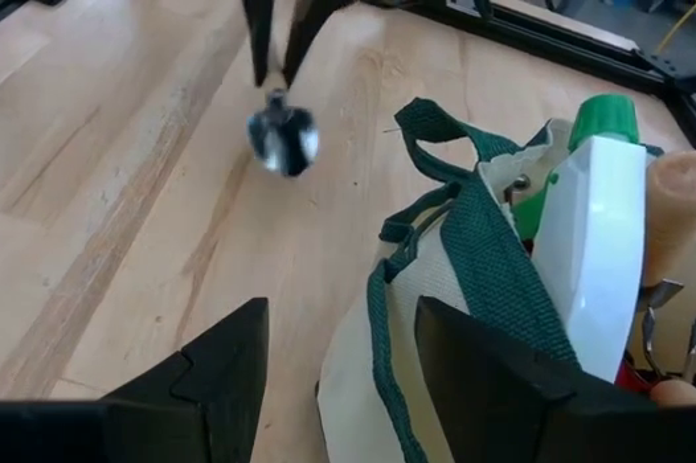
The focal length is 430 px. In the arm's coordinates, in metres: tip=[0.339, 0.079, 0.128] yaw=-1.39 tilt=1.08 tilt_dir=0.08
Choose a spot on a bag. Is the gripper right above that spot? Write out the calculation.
Bag: pixel (459, 262)
Going straight down, the gripper lands at: (264, 451)
Error right in the picture ≈ 0.037 m
Error up in the picture ≈ 0.021 m
Picture right, in the arm's axes = (cos(yaw), sin(yaw)) = (cos(-1.39), sin(-1.39)) = (0.180, -0.984)
Picture up, in the arm's axes = (-sin(yaw), cos(yaw)) = (0.984, 0.180)
Move = error right · picture right + error up · picture up = 0.037 · (0.180, -0.984) + 0.021 · (0.984, 0.180) = (0.027, -0.033) m
Goal = tip + move = (0.339, 0.079) + (0.027, -0.033) = (0.366, 0.046) m
Length of the move = √(0.027² + (-0.033)²) = 0.043 m
Lined up (within 0.02 m)? 0.043 ≥ 0.02, so no
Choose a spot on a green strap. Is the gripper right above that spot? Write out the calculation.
Green strap: pixel (426, 123)
Going straight down, the gripper lands at: (264, 451)
Error right in the picture ≈ 0.041 m
Error up in the picture ≈ 0.093 m
Picture right, in the arm's axes = (cos(yaw), sin(yaw)) = (cos(-1.39), sin(-1.39)) = (0.180, -0.984)
Picture up, in the arm's axes = (-sin(yaw), cos(yaw)) = (0.984, 0.180)
Move = error right · picture right + error up · picture up = 0.041 · (0.180, -0.984) + 0.093 · (0.984, 0.180) = (0.099, -0.024) m
Goal = tip + move = (0.339, 0.079) + (0.099, -0.024) = (0.438, 0.055) m
Length of the move = √(0.099² + (-0.024)²) = 0.102 m
Lined up (within 0.02 m)? 0.102 ≥ 0.02, so no
